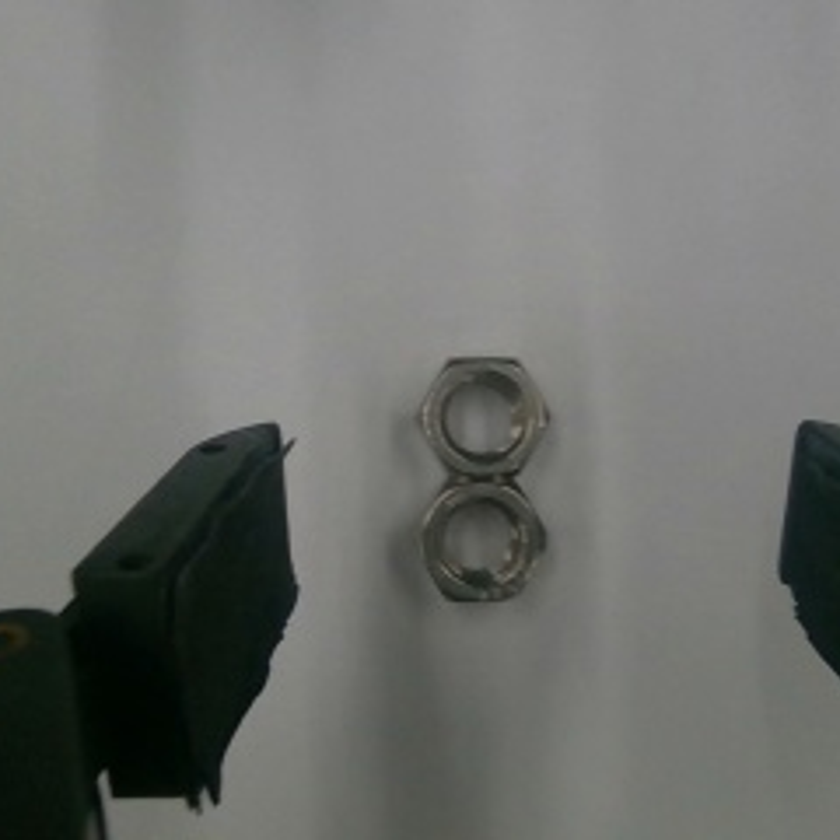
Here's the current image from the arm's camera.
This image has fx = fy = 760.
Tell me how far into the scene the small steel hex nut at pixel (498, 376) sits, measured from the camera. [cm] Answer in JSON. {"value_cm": 13.1}
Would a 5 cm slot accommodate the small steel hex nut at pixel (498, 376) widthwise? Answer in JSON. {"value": true}
